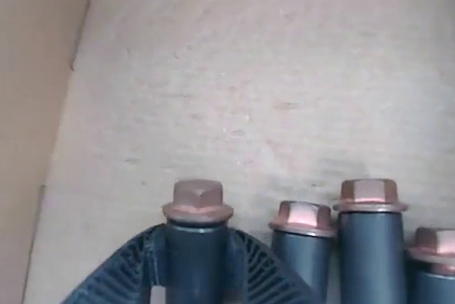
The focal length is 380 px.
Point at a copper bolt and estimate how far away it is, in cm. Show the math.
Position in the image: (298, 217)
Opposite edges: (277, 215), (330, 221)
Size in the image = sqrt((330 - 277)^2 + (221 - 215)^2) = 53 px
Physical size: about 1.7 cm
Depth = focal length * physical size / size in the image = 380 * 1.7 / 53 = 12.2 cm
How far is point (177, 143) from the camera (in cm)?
15.9
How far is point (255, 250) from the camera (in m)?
0.113
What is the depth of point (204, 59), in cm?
16.1
